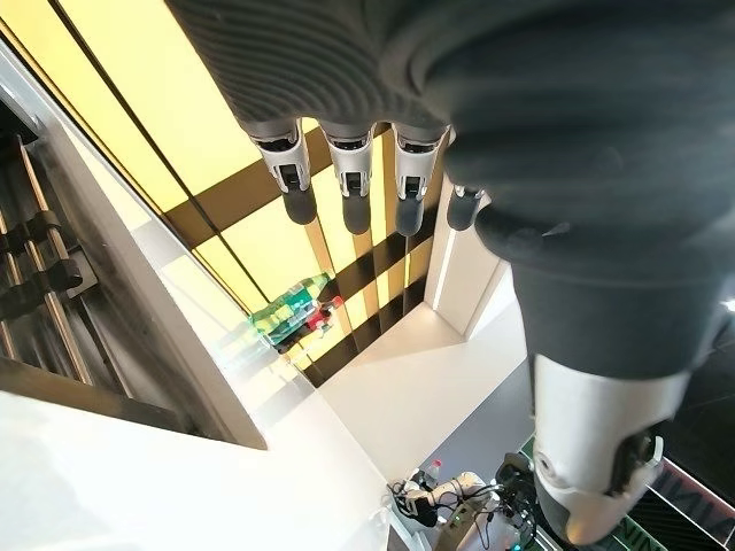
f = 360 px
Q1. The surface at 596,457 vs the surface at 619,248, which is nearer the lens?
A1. surface at 619,248

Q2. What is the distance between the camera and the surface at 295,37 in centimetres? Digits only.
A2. 6.5

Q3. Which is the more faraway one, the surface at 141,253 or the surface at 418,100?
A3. surface at 141,253

